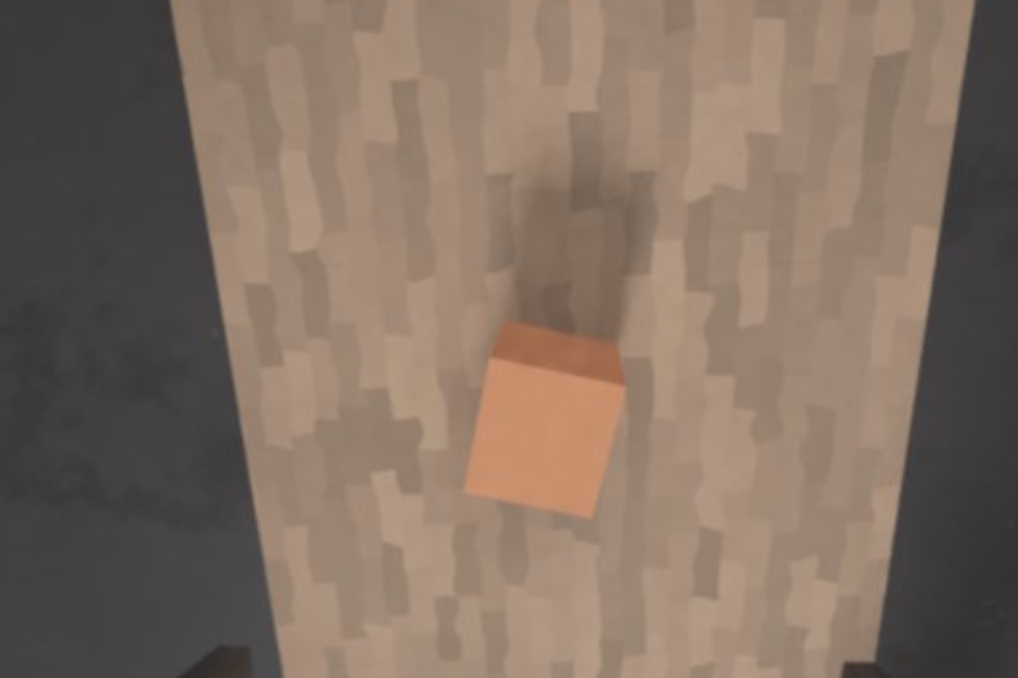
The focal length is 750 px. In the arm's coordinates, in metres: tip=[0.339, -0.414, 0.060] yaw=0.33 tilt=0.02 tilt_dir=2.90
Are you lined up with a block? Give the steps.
Block: pixel (546, 419)
Going straight down, the gripper lands at: (559, 475)
Gap right in the image ≈ -0.005 m
Gap up in the image ≈ 0.017 m
Image right, in the arm's axes = (cos(yaw), sin(yaw)) = (cos(0.33), sin(0.33)) = (0.946, 0.324)
Image up, in the arm's axes = (-sin(yaw), cos(yaw)) = (-0.324, 0.946)
Move = gap right · image right + gap up · image up = -0.005 · (0.946, 0.324) + 0.017 · (-0.324, 0.946) = (-0.010, 0.014) m
Target = tip + move = (0.339, -0.414) + (-0.010, 0.014) = (0.329, -0.400) m
Distance to move = √((-0.010)² + 0.014²) = 0.017 m
Lined up (within 0.02 m)? 0.017 < 0.02, so yes
